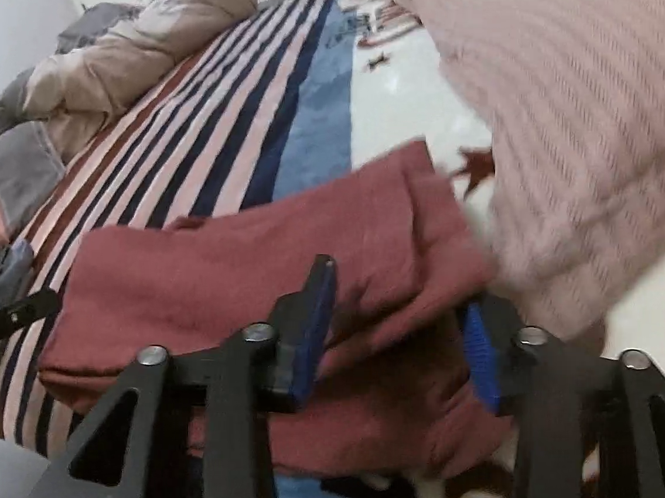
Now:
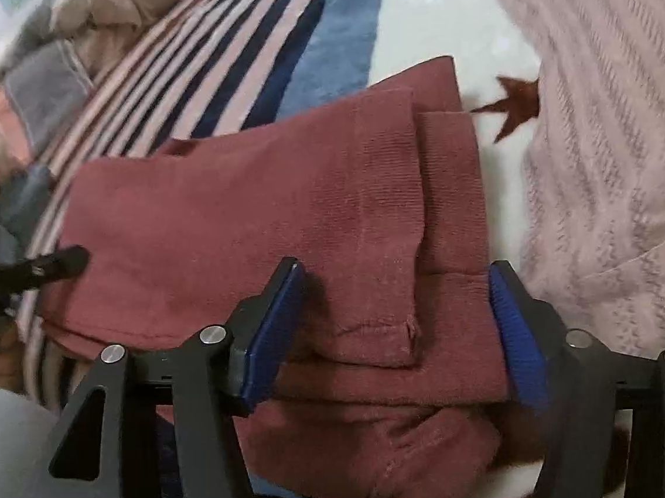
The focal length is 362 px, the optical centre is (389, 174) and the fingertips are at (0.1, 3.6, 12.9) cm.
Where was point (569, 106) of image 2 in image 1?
[517, 160]
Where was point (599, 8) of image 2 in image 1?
[531, 84]
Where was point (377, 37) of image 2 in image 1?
[352, 126]
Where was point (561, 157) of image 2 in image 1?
[516, 195]
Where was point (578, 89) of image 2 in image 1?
[522, 147]
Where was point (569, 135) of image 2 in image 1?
[519, 179]
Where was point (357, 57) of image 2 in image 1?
[338, 144]
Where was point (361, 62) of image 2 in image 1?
[343, 147]
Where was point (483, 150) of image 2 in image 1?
[456, 204]
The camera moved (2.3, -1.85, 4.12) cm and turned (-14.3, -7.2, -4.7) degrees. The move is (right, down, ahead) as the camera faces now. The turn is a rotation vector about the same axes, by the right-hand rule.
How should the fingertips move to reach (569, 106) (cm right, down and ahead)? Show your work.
Match in image 1: (517, 160)
Lens distortion: too large to triangulate
Depth ≈ 11.7 cm
Right of the camera ≈ 6.5 cm
Down from the camera ≈ -2.5 cm
From the fingertips = (right, down, depth) - fingertips = (6.5, -2.5, 11.7) - (0.1, 3.6, 12.9) = (6.4, -6.1, -1.2) cm
Would closing now pinch that exact spot? no
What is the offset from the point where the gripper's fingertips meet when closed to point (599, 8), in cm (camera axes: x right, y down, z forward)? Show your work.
Match in image 1: (531, 84)
Lens distortion: too large to triangulate
Depth ≈ 11.0 cm
Right of the camera ≈ 8.0 cm
Down from the camera ≈ -6.4 cm
From the fingertips = (right, down, depth) - fingertips = (8.0, -6.4, 11.0) - (0.1, 3.6, 12.9) = (7.9, -10.0, -1.9) cm
Would closing now pinch that exact spot? no
